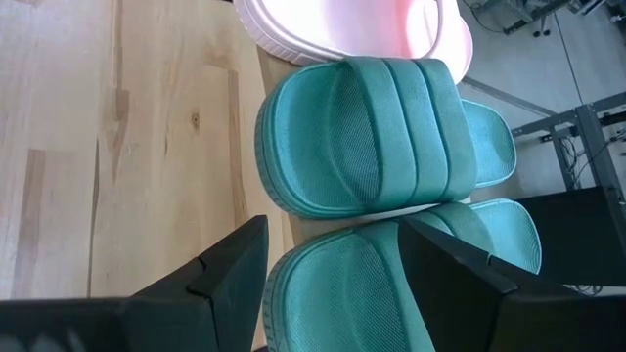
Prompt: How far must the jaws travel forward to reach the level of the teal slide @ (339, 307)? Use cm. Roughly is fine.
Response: 3 cm

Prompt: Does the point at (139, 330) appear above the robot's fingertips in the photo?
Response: no

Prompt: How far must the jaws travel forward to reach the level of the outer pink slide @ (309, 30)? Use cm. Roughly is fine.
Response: 12 cm

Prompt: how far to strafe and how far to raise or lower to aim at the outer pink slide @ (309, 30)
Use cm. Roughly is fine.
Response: 1 cm left, 7 cm up

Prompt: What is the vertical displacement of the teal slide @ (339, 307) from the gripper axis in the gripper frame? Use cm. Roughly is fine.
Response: 6 cm down

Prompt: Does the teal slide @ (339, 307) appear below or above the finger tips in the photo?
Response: below

